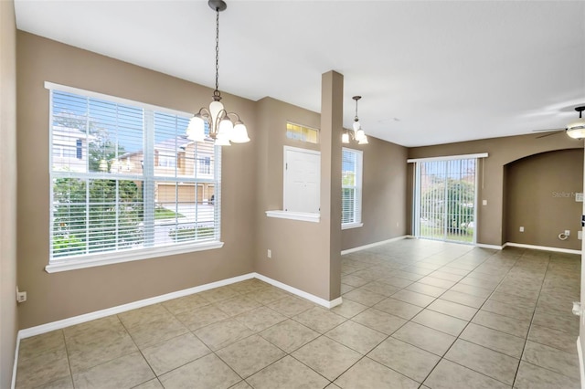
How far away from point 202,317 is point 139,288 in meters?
0.84

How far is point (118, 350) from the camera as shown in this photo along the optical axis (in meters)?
2.27

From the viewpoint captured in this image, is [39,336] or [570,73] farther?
[570,73]

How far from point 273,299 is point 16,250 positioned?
250cm

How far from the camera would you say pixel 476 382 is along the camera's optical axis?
1.93 metres

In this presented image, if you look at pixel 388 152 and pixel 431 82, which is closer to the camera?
pixel 431 82

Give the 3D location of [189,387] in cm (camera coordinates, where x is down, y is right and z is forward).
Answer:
(133, -71, 186)

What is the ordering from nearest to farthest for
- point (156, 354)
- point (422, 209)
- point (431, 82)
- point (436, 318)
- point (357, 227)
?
point (156, 354), point (436, 318), point (431, 82), point (357, 227), point (422, 209)

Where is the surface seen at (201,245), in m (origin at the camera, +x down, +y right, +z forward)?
(0.67, -1.20, 3.57)

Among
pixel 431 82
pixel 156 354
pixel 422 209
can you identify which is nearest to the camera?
pixel 156 354

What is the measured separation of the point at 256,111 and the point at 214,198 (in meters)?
1.49

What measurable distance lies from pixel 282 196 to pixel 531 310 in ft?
11.0

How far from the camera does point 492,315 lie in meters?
2.97

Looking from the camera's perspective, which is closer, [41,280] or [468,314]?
[41,280]

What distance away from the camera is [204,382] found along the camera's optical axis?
6.29 feet

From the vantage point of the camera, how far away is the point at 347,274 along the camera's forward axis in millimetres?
4395

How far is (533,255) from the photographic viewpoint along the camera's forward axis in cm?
582

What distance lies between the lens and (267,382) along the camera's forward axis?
1.92m

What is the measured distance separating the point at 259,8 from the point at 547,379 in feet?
11.4

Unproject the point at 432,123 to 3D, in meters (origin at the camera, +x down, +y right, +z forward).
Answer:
(-1.38, 2.73, 5.29)

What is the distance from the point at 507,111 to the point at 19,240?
6499mm

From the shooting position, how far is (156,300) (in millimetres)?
3191

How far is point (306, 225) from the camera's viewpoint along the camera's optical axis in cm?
340
